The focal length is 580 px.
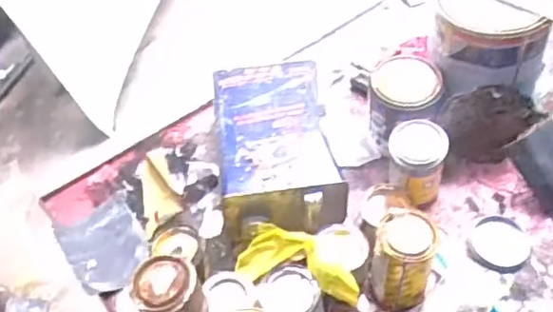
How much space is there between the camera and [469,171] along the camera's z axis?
896 mm

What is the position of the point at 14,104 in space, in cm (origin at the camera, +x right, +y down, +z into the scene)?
(-88.9, -17.6, 195.4)

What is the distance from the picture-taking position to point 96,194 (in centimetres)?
88.8

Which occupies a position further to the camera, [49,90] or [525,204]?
[49,90]

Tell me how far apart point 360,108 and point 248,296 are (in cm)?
42.2

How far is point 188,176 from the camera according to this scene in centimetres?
88.0

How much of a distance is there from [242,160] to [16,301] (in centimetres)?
110.7

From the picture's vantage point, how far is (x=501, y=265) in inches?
30.49

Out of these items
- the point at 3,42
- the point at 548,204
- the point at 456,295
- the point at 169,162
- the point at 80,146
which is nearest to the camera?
the point at 456,295

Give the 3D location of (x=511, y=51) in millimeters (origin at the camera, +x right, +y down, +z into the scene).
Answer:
(313, -138, 765)

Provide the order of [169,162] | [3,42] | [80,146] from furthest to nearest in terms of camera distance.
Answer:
[3,42], [80,146], [169,162]

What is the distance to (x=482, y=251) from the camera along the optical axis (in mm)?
789

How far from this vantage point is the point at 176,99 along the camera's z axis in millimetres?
1926

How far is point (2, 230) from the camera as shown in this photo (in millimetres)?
1741

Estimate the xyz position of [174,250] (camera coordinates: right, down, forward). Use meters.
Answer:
(-0.130, 0.121, 0.734)

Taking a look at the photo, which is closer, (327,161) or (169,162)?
(327,161)

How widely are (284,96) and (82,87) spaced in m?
1.164

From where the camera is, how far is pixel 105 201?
34.62 inches

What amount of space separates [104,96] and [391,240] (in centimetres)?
142.4

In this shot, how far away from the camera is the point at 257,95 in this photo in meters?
0.833

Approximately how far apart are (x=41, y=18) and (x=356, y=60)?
1047 millimetres

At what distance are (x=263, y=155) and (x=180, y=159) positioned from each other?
0.653 feet

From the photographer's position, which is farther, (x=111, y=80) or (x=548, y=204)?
(x=111, y=80)
